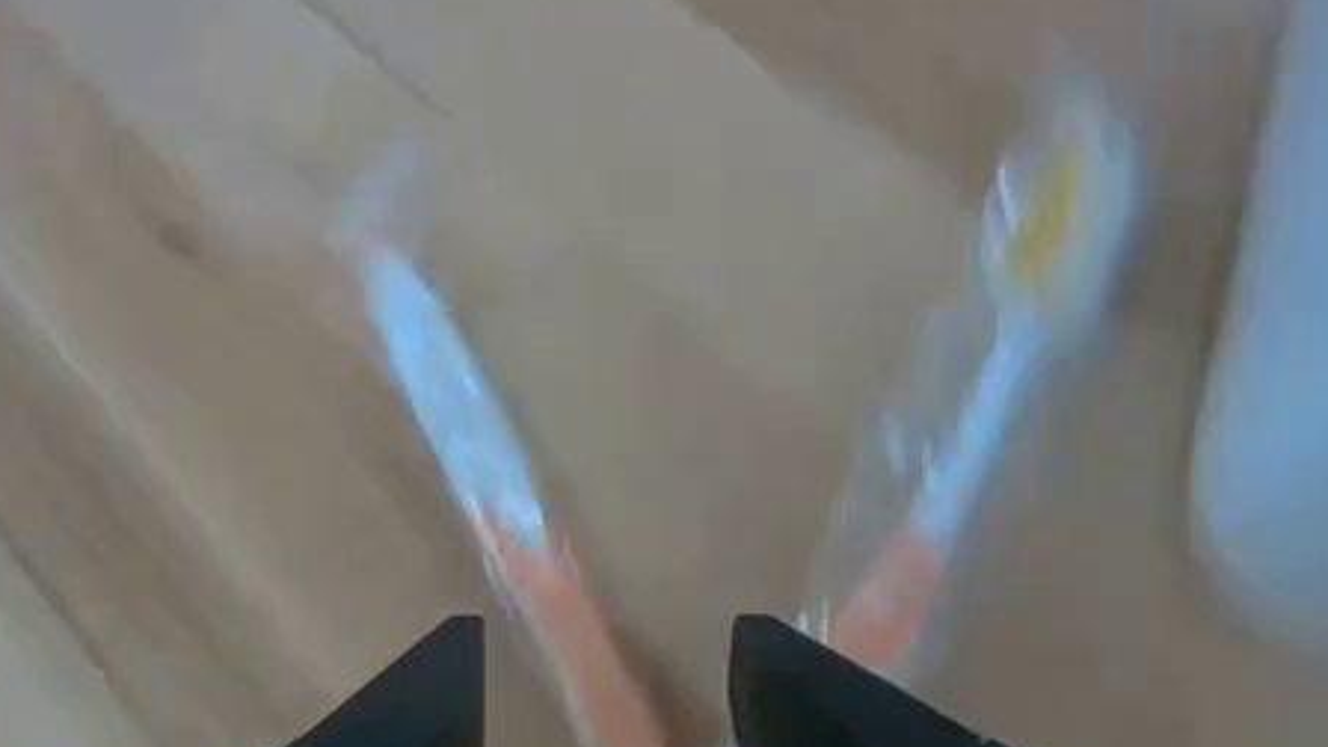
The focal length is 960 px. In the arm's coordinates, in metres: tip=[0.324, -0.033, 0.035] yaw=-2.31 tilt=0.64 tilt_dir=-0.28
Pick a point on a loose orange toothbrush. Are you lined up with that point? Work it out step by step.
Loose orange toothbrush: pixel (526, 567)
Going straight down, the gripper lands at: (691, 654)
Offset right in the image ≈ -0.026 m
Offset up in the image ≈ 0.015 m
Image right, in the arm's axes = (cos(yaw), sin(yaw)) = (cos(-2.31), sin(-2.31)) = (-0.674, -0.739)
Image up, in the arm's axes = (-sin(yaw), cos(yaw)) = (0.739, -0.674)
Move = offset right · image right + offset up · image up = -0.026 · (-0.674, -0.739) + 0.015 · (0.739, -0.674) = (0.029, 0.009) m
Target = tip + move = (0.324, -0.033) + (0.029, 0.009) = (0.353, -0.024) m
Length of the move = √(0.029² + 0.009²) = 0.030 m
Lined up (within 0.02 m)? 0.030 ≥ 0.02, so no
